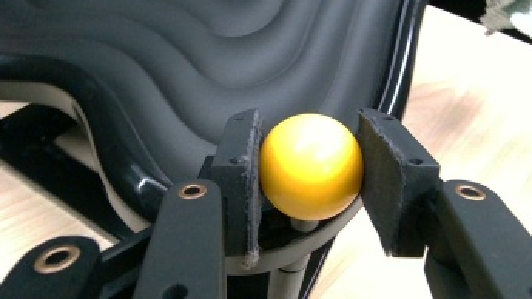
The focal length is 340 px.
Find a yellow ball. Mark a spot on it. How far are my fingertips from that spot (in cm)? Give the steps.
Where the fingertips would meet: pixel (309, 136), depth ≈ 11.4 cm
Yellow ball: pixel (310, 154), depth ≈ 8.9 cm
Forward = object depth - fingertip depth = 8.9 - 11.4 = -2.5 cm
Right of the fingertips ≈ -0.2 cm
Down from the fingertips ≈ 0.3 cm
Distance = sqrt(forward^2 + right^2 + down^2) = sqrt((-2.5)^2 + (-0.2)^2 + 0.3^2) = 2.5 cm
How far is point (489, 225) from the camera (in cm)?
5.9
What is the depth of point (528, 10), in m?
0.21
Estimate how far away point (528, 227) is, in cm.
24.9
